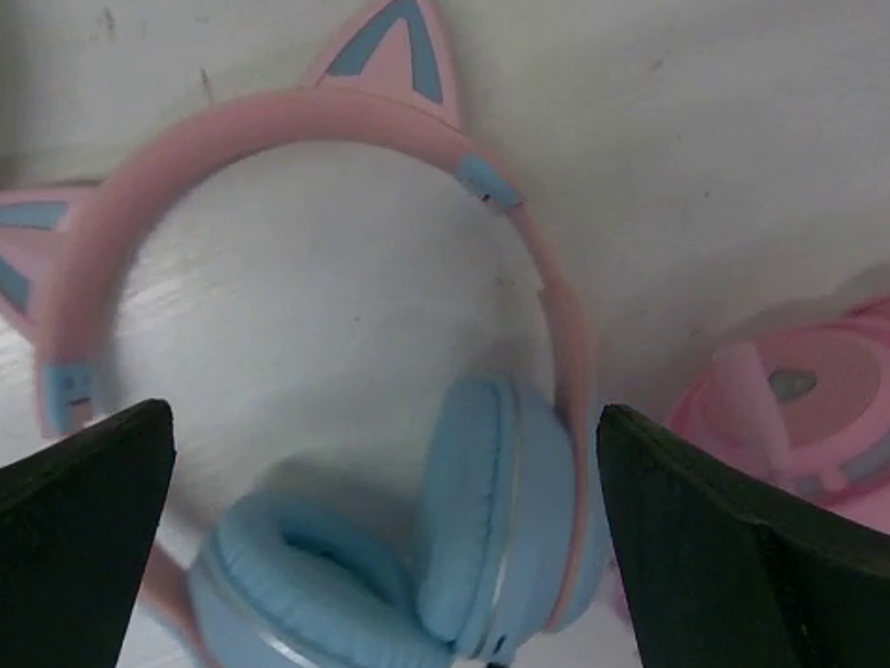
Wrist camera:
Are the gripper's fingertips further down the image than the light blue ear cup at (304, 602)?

no

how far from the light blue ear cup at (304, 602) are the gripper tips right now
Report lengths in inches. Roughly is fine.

around 4 in

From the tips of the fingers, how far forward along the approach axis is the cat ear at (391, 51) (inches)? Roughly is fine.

around 5 in

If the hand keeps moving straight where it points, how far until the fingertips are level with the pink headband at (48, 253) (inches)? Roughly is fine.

around 3 in

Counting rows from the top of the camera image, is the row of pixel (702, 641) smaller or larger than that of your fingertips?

larger

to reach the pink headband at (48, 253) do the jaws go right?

no

